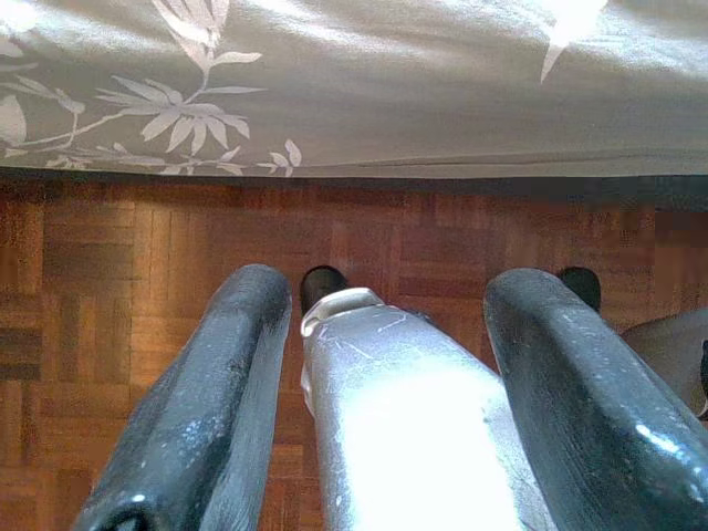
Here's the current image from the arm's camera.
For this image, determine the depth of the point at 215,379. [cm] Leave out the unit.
6.0
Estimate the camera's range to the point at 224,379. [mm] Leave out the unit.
61
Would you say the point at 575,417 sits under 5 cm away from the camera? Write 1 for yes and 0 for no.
0
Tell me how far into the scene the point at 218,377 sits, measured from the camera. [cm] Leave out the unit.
6.1
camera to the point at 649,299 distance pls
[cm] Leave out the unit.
67.2
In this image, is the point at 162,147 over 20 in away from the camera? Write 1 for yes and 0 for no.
0
